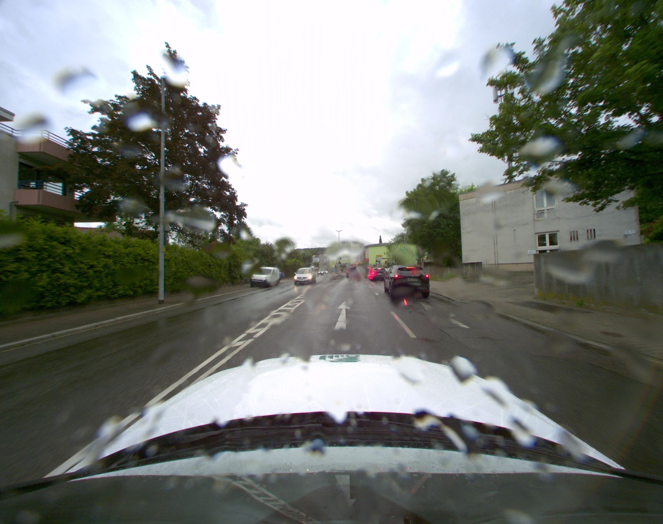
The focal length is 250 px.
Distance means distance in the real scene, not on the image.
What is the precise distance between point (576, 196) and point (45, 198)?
2672 cm

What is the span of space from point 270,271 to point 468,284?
16.2m

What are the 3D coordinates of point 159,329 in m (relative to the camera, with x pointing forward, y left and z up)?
(12.63, 8.99, -3.45)

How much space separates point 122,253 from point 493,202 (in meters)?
30.2

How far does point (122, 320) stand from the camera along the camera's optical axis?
8.11 m

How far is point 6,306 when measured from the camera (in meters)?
7.24

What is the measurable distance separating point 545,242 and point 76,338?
3077 cm

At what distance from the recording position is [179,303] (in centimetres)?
1120

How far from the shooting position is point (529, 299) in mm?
9464

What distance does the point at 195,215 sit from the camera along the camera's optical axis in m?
18.4

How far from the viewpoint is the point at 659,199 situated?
27.5ft

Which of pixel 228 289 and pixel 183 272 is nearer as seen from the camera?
pixel 183 272

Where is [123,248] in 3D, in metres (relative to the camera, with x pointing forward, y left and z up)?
(11.21, 9.59, 0.56)

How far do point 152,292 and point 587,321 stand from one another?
55.3 feet

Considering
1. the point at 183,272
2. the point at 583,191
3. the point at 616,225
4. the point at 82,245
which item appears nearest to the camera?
the point at 82,245

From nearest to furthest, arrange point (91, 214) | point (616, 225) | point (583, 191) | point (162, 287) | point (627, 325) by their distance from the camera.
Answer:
point (627, 325) < point (583, 191) < point (162, 287) < point (91, 214) < point (616, 225)

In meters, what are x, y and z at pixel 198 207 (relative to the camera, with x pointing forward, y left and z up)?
(17.72, 9.84, 3.71)

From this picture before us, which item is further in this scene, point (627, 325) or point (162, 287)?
point (162, 287)

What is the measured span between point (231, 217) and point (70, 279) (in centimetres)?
1030

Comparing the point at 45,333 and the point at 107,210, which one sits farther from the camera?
the point at 107,210

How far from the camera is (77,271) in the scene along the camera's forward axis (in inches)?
355

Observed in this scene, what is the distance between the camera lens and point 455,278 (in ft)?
67.1

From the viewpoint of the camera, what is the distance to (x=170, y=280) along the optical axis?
44.5 feet
